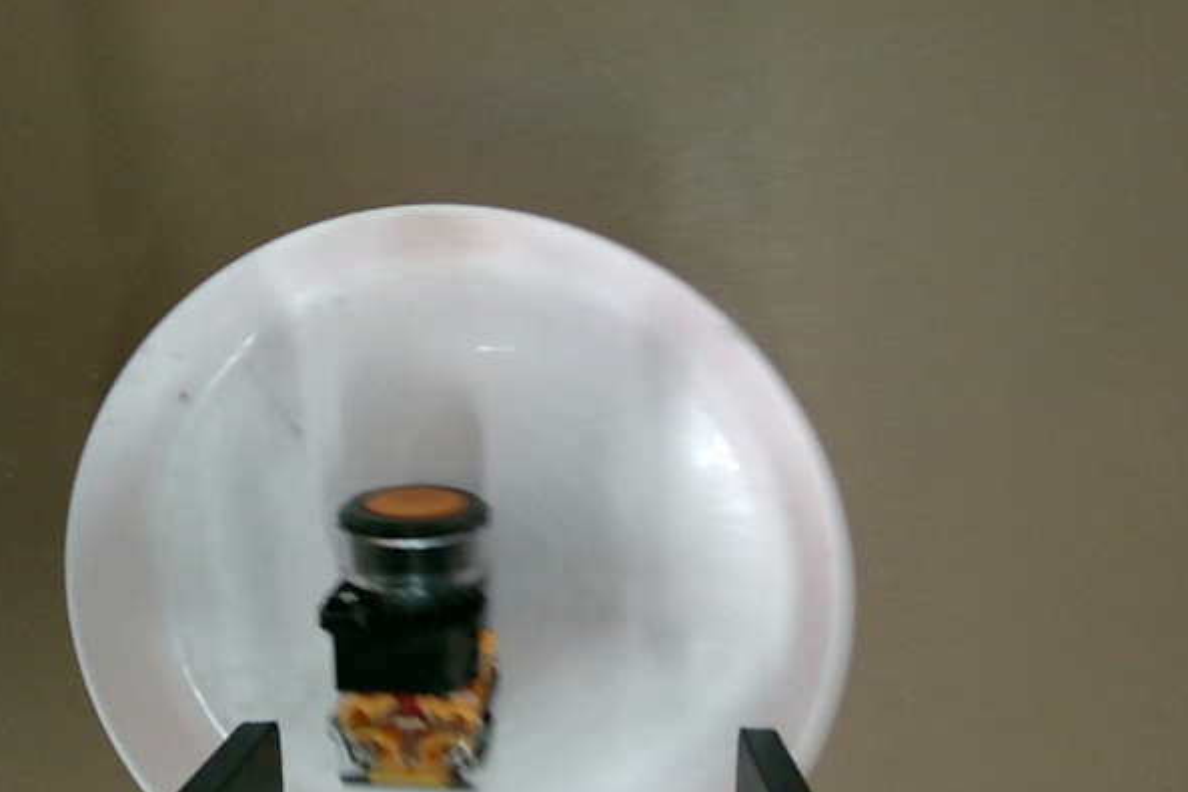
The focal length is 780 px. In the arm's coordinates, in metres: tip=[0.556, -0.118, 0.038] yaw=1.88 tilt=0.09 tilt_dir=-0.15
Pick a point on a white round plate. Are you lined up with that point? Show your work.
White round plate: at (503, 355)
Where the gripper would land: (530, 663)
Gap right in the image: about -0.004 m
Gap up in the image: about 0.079 m
Image right, in the arm's axes = (cos(yaw), sin(yaw)) = (cos(1.88), sin(1.88)) = (-0.304, 0.953)
Image up, in the arm's axes = (-sin(yaw), cos(yaw)) = (-0.953, -0.304)
Move = gap right * image right + gap up * image up = -0.004 * (-0.304, 0.953) + 0.079 * (-0.953, -0.304) = (-0.074, -0.028) m
Target = tip + move = (0.556, -0.118) + (-0.074, -0.028) = (0.482, -0.146) m
Length of the move = sqrt((-0.074)^2 + (-0.028)^2) = 0.079 m
Lined up (within 0.02 m)? 0.079 >= 0.02, so no
